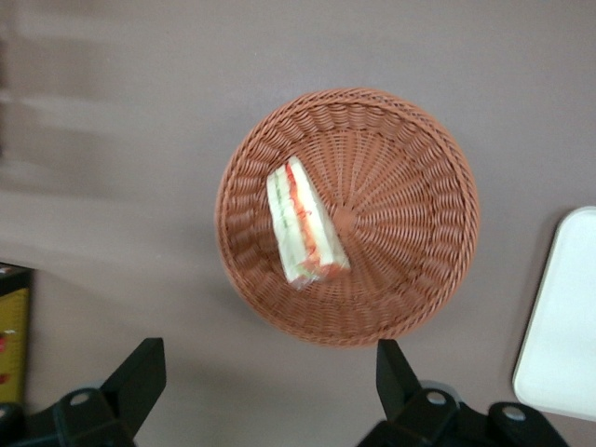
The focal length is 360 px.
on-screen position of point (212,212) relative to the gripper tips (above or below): above
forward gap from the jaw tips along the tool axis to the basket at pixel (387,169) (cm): 28
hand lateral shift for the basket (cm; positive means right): 12
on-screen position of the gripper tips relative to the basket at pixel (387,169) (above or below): below
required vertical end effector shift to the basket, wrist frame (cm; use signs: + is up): 8
